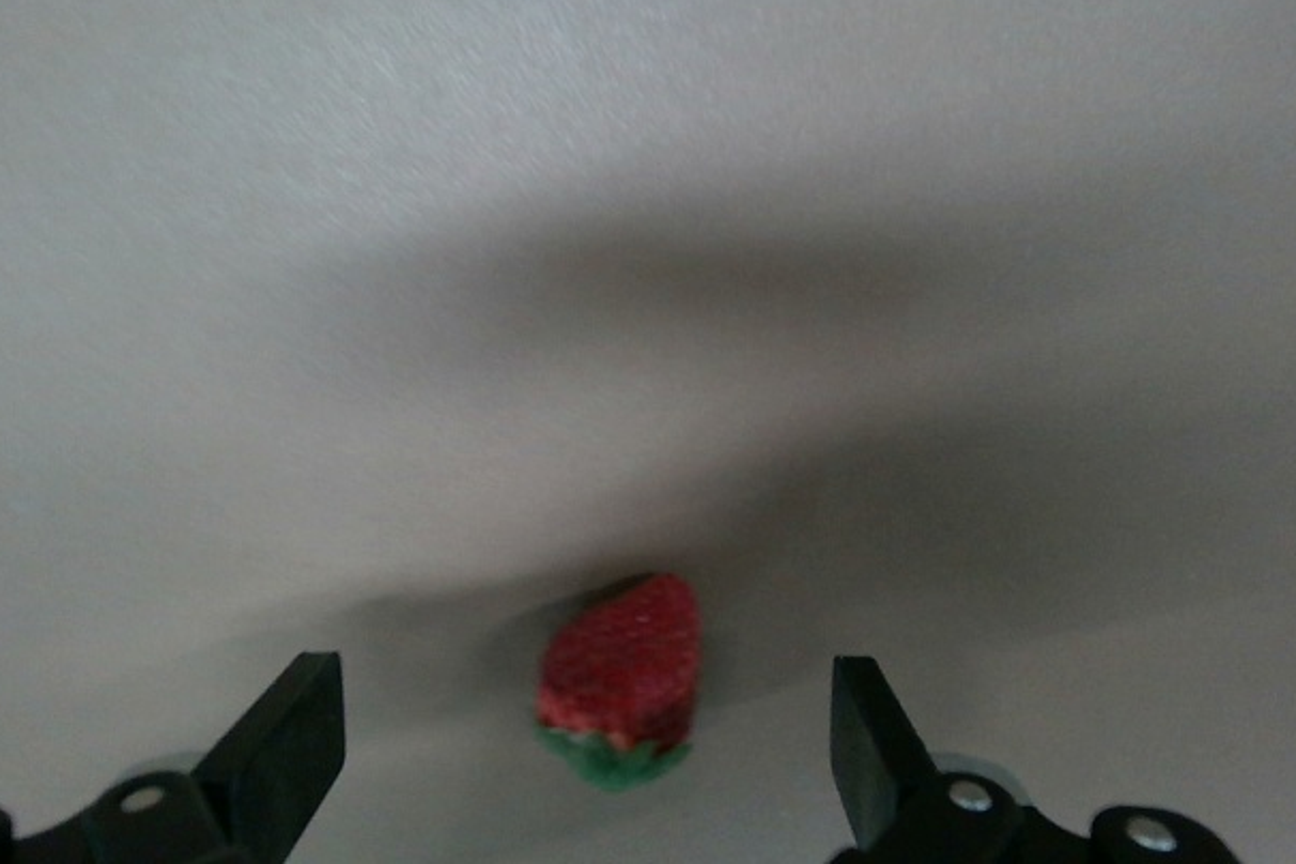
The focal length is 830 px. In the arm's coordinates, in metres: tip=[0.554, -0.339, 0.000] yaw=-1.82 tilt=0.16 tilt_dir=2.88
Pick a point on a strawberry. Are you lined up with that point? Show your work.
Strawberry: pixel (619, 670)
Going straight down, the gripper lands at: (589, 673)
Error right in the picture ~ 0.007 m
Error up in the picture ~ 0.009 m
Picture right, in the arm's axes = (cos(yaw), sin(yaw)) = (cos(-1.82), sin(-1.82)) = (-0.247, -0.969)
Picture up, in the arm's axes = (-sin(yaw), cos(yaw)) = (0.969, -0.247)
Move = error right * picture right + error up * picture up = 0.007 * (-0.247, -0.969) + 0.009 * (0.969, -0.247) = (0.007, -0.009) m
Goal = tip + move = (0.554, -0.339) + (0.007, -0.009) = (0.561, -0.348) m
Distance to move = sqrt(0.007**2 + (-0.009)**2) = 0.011 m
Lined up (within 0.02 m)? 0.011 < 0.02, so yes
